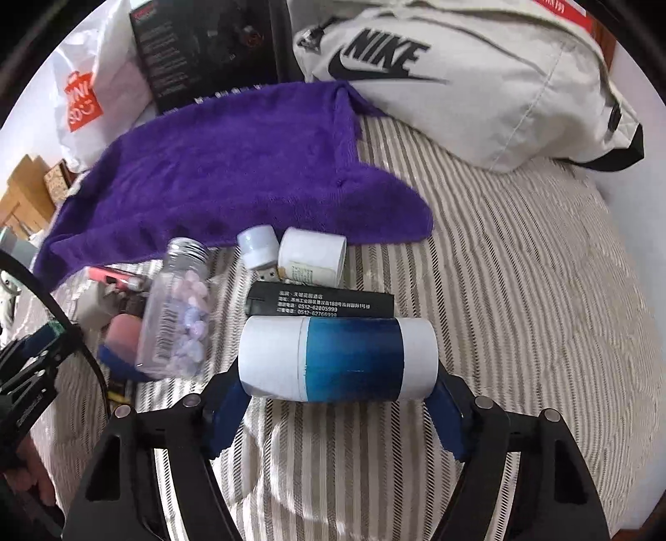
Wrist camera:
what is distance of the surface at (275, 224) to the camera
Tell me briefly.
Answer: I'd say 0.143m.
Which one is less deep in the scene, the surface at (208, 105) or the surface at (316, 246)? Tell me briefly.
Answer: The surface at (316, 246) is nearer.
Say which is more distant from the camera: the surface at (261, 385) or the surface at (461, 284). Tell me briefly.
Answer: The surface at (461, 284), it's more distant.
Let me know the depth of the surface at (161, 400). Tell me briefly.
Answer: About 0.115m.
Work out how far the surface at (215, 325) is from the camera's viewpoint. Tell me briefly.
Answer: I'd estimate 0.138m.
Using depth, how far is the surface at (161, 400) from the surface at (275, 224)? Tell me briefly.
Answer: It's about 0.129m.
Using depth, how far is the surface at (261, 385) from the surface at (215, 325)? Tell me briefly.
Answer: The distance is about 0.069m.
